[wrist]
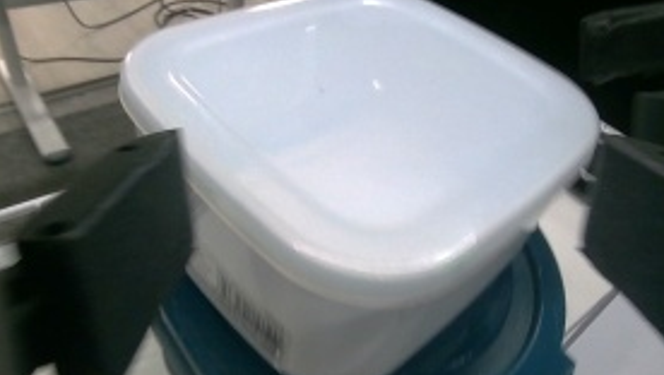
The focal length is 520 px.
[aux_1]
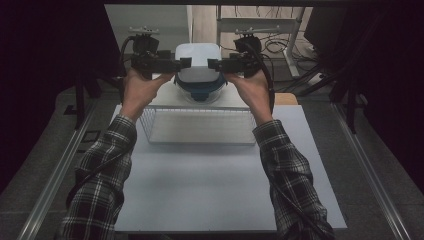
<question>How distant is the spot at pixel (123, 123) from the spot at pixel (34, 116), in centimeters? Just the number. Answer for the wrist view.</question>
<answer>23.0</answer>
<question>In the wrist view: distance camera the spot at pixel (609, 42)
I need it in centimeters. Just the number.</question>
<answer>19.2</answer>
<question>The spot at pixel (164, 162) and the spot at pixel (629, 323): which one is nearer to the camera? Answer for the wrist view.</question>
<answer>spot at pixel (164, 162)</answer>
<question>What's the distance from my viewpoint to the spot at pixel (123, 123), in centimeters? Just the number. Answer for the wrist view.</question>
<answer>156.9</answer>
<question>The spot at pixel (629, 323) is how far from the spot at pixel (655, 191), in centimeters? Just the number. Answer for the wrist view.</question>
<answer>52.2</answer>
